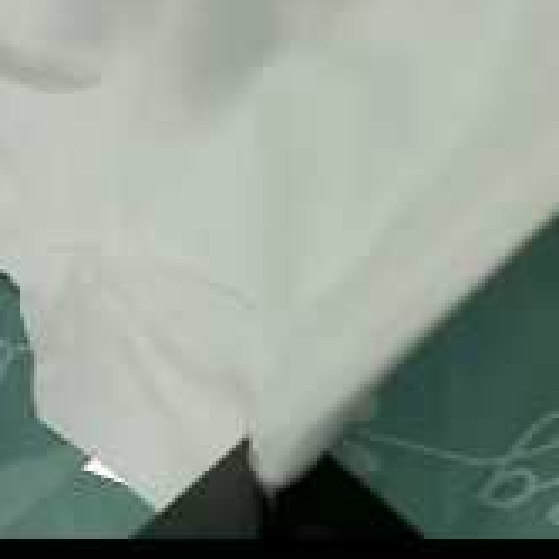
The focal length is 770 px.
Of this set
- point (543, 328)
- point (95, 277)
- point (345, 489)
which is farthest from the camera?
point (95, 277)

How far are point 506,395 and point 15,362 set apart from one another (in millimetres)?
227

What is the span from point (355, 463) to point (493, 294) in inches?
3.08

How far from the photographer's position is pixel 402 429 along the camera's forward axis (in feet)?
0.822

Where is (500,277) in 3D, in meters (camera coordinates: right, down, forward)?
(0.063, 0.000, 0.221)

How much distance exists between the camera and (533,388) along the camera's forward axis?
224 mm

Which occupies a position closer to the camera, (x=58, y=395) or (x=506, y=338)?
(x=506, y=338)

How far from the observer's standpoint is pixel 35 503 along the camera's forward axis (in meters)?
0.373

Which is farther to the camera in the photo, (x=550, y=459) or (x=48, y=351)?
(x=48, y=351)

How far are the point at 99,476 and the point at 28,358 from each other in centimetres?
6.2

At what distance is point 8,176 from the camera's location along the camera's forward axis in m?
0.329

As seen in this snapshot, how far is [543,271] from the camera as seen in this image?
0.704ft

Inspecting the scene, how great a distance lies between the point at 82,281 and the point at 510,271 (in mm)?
170

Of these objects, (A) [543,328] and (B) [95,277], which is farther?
(B) [95,277]

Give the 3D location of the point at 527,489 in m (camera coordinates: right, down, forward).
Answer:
(0.075, 0.064, 0.233)

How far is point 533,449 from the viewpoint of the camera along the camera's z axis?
22.9 centimetres

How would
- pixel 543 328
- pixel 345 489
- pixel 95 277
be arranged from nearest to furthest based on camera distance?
1. pixel 345 489
2. pixel 543 328
3. pixel 95 277

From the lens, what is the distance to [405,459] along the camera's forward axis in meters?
0.252

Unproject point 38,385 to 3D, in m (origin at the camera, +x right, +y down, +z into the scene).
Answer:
(-0.107, 0.047, 0.341)

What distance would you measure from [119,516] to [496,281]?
0.206 metres

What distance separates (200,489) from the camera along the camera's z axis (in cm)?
15.1

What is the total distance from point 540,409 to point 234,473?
0.107 meters

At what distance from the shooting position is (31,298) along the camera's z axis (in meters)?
0.329
